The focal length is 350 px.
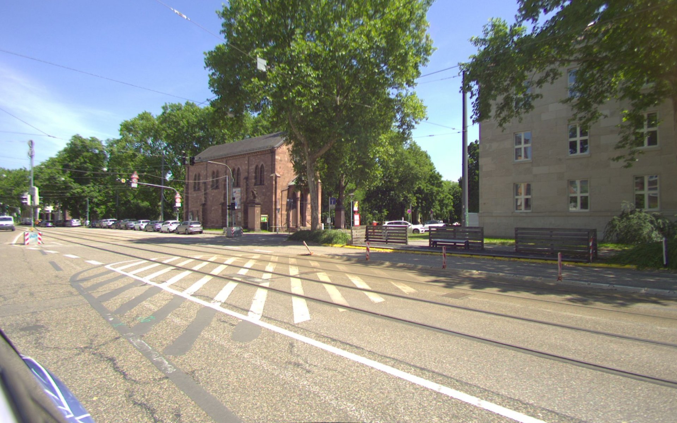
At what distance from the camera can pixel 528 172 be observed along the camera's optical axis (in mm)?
24148

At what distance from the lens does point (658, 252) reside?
478 inches

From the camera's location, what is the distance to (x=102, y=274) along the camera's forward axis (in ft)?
28.0

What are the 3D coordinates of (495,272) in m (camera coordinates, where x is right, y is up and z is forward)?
(4.32, -1.60, 9.38)

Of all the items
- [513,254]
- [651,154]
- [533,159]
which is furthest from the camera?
[533,159]

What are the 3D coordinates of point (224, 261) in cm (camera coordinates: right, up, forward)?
(-350, -160, 1134)

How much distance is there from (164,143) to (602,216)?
6268 centimetres

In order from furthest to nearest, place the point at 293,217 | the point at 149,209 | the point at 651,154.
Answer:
the point at 149,209
the point at 293,217
the point at 651,154

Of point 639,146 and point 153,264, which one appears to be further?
point 639,146

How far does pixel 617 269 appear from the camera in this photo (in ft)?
35.4

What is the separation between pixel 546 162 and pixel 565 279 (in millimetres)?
17959

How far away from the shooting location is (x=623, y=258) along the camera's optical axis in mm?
12913

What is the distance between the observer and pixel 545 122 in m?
23.5

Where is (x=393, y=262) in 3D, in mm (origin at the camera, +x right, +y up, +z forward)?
(1992, -1667, 11666)

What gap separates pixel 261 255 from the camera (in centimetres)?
1349

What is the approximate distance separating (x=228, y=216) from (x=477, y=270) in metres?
40.6

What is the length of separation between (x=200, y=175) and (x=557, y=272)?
4844cm

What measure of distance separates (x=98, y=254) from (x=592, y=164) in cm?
2653

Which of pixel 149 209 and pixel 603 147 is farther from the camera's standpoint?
pixel 149 209

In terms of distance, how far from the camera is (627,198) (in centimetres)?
2049

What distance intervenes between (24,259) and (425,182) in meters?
60.2

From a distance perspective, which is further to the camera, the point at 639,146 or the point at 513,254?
the point at 639,146

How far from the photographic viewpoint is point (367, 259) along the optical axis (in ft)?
41.0
